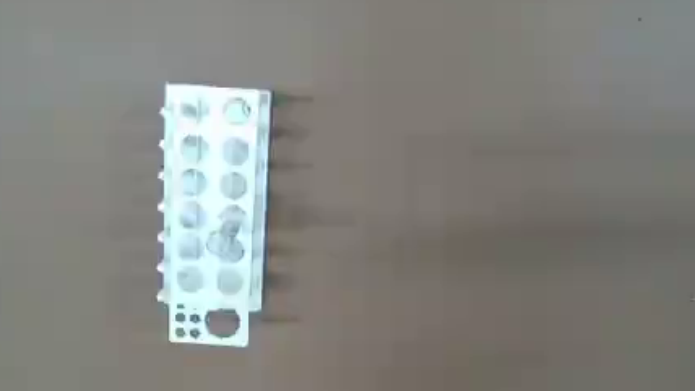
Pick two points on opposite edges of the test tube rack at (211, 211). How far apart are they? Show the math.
Physical span ≈ 22.3 cm
Opposite edges: (207, 344), (217, 87)
Span in the image = sqrt((217 - 207)^2 + (344 - 87)^2) = 257 px
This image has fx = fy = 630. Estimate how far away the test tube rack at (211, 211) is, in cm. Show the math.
Depth = focal length * physical span / span in the image = 630 * 22.3 / 257 = 54.7 cm
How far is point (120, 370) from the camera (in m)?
0.66
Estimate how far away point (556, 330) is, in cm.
65.5
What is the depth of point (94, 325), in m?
0.65
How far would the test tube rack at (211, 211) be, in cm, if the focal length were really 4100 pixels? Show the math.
Depth = focal length * physical span / span in the image = 4100 * 22.3 / 257 = 355.8 cm
